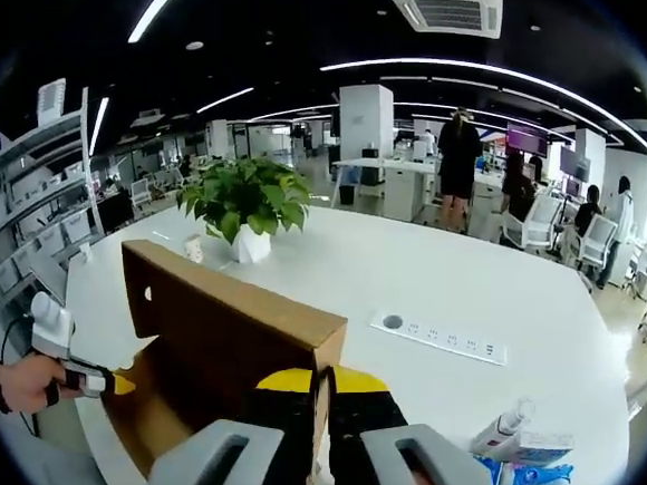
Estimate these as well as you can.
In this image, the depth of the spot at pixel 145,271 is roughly 9.2 in.
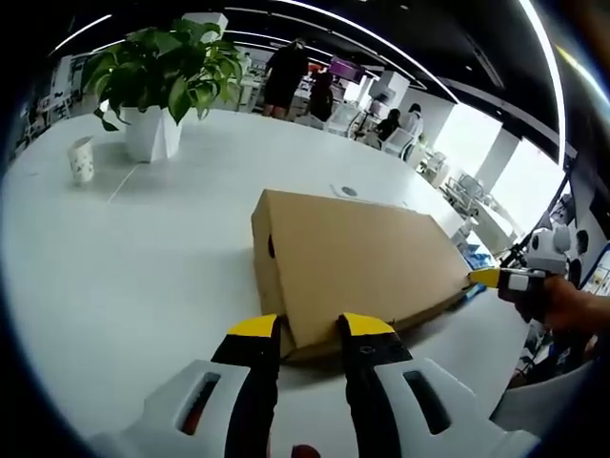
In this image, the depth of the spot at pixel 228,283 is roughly 8.1 in.
